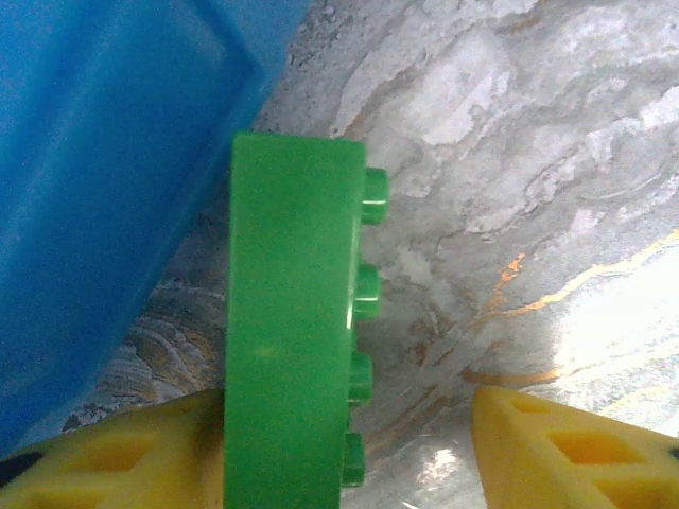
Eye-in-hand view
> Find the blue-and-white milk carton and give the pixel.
No blue-and-white milk carton in this image.
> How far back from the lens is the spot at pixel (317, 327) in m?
0.063 metres.
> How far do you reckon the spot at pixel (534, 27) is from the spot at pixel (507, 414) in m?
0.075 metres.
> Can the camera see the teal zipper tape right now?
Nope.
